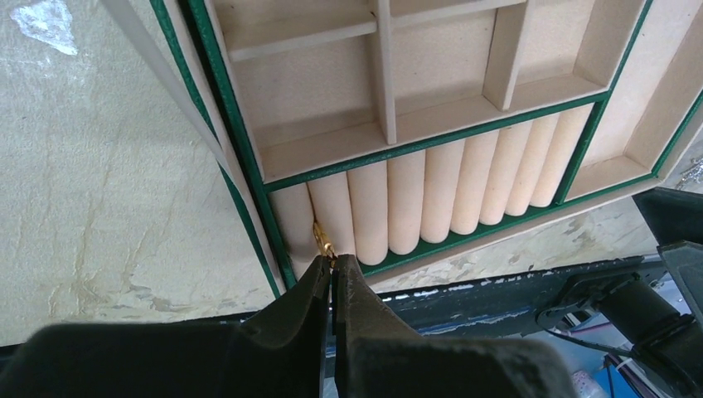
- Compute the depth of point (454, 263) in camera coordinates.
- 306 mm
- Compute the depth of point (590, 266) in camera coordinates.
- 408 mm
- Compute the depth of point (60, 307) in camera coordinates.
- 195 mm
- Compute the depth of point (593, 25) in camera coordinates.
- 139 mm
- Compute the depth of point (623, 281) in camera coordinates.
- 430 mm
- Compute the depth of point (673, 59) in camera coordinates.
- 172 mm
